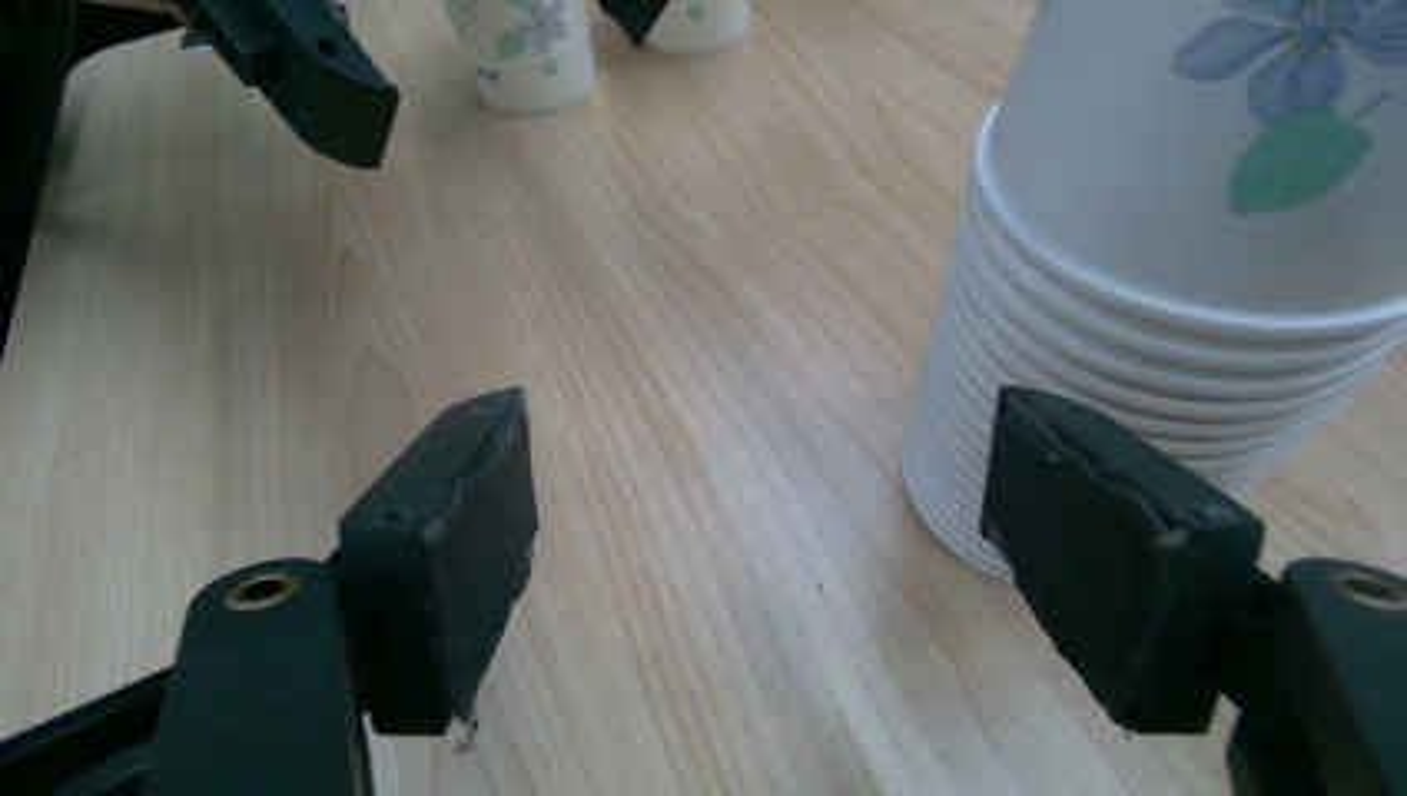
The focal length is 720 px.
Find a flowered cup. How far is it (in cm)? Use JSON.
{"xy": [525, 38], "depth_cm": 29.7}
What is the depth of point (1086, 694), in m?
0.159
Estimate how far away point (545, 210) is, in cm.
28.2
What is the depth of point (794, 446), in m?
0.206
